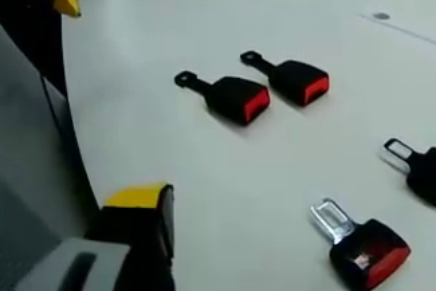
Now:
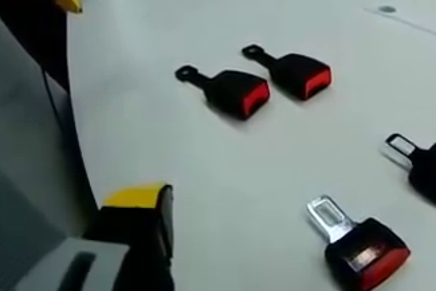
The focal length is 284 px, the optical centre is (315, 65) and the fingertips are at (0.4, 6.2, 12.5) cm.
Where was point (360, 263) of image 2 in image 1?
[364, 261]
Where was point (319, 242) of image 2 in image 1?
[324, 243]
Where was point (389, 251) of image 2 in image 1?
[391, 250]
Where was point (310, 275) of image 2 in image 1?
[314, 274]
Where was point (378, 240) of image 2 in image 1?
[381, 240]
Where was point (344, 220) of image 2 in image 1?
[346, 222]
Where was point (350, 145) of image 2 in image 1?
[350, 150]
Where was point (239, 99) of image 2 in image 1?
[240, 105]
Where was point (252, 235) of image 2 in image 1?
[257, 237]
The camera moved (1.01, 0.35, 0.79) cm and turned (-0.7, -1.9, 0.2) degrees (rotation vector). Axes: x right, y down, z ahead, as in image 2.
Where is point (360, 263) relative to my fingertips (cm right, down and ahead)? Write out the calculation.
Match in image 1: (364, 261)
Lens distortion: too large to triangulate
Depth by eye ~ 15.1 cm
Right of the camera ~ 3.0 cm
Down from the camera ~ 12.9 cm
Offset = (right, down, depth) - fingertips = (3.0, 12.9, 15.1) - (0.4, 6.2, 12.5) = (2.6, 6.7, 2.6) cm
Between the fingers? no
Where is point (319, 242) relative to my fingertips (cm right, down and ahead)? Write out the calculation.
Match in image 1: (324, 243)
Lens distortion: significant, but it mostly cancels in the depth
Without the rotation = (324, 243) rotated by (0.7, 1.9, -0.2) degrees = (334, 238)
Parallax in x = 334 - 319 = 15 px
Pixels from centre = 334 - 315 = 19 px
Depth = (focal length * move right - pixels from centre * move ahead) / parallax = (284 * 1.01 - 19 * 0.79) / 15 = (286.84 - 15.01) / 15 = 271.83 / 15 = 18.1 cm
Right of the camera ~ 0.3 cm
Down from the camera ~ 13.1 cm
Offset = (right, down, depth) - fingertips = (0.3, 13.1, 18.1) - (0.4, 6.2, 12.5) = (-0.1, 6.9, 5.6) cm
Between the fingers? no
